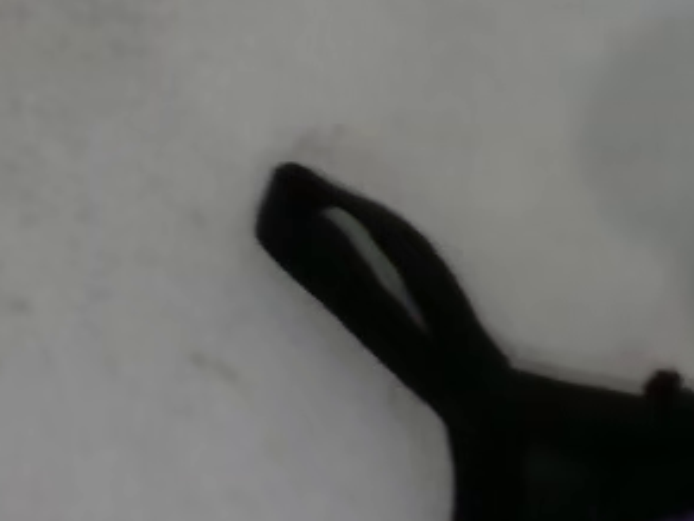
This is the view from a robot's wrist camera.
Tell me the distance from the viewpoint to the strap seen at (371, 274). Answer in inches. 9.0 in.
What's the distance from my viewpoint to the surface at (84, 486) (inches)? 8.6 in.
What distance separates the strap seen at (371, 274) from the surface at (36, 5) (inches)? 2.6 in.
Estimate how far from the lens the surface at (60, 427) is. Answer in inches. 8.6 in.
